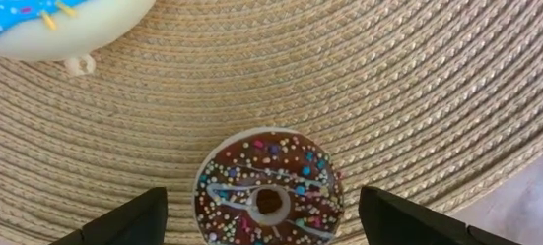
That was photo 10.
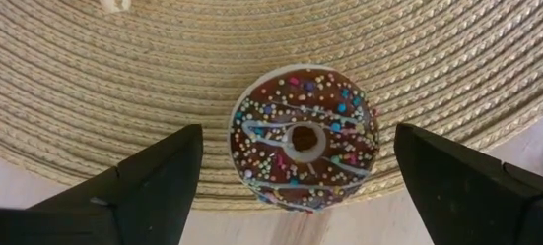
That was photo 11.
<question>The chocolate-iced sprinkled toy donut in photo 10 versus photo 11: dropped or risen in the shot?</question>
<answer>Dropped</answer>
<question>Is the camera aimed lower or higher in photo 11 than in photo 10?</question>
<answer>Lower</answer>
